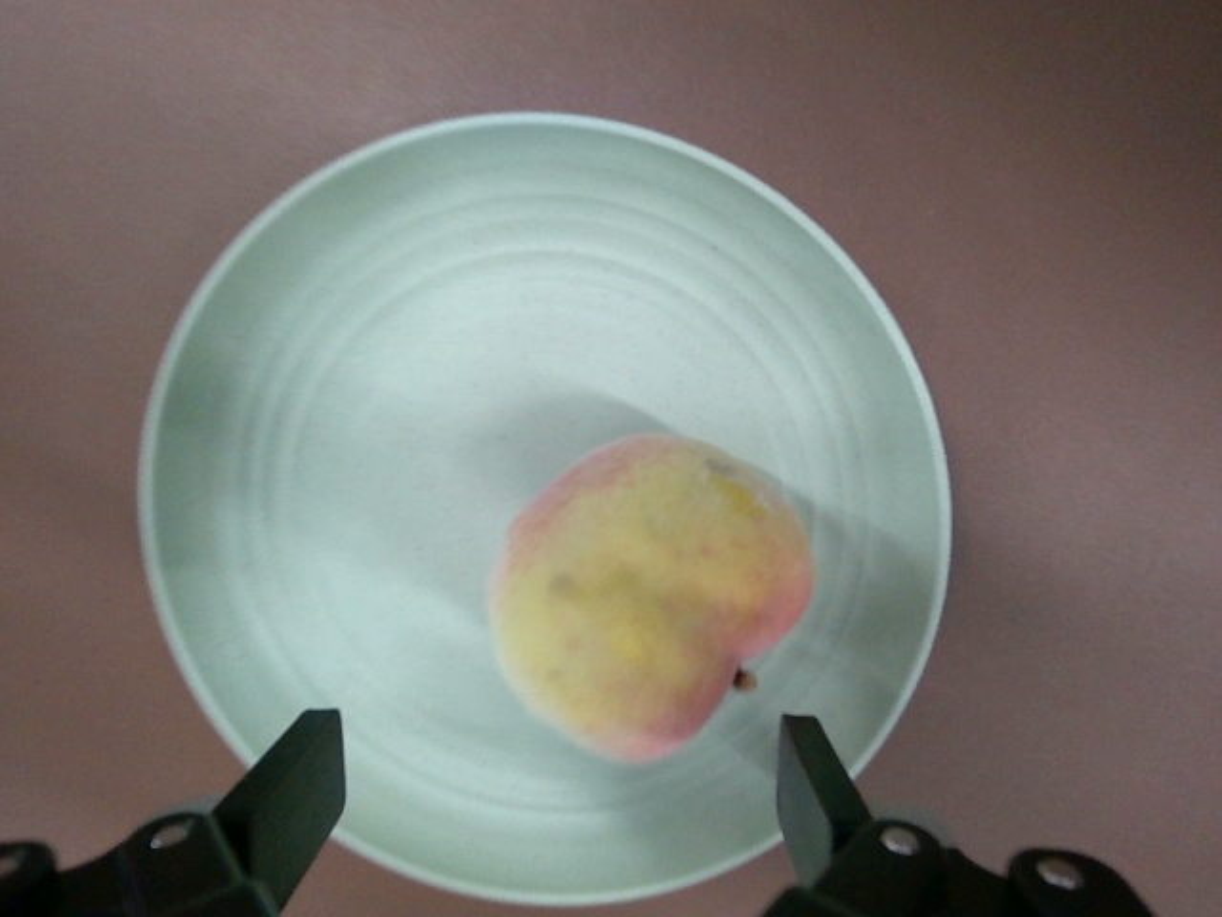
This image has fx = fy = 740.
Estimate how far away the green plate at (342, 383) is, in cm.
21.0
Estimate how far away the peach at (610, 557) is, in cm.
18.1
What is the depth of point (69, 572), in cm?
24.8
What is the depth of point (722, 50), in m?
0.21
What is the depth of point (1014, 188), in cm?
20.6
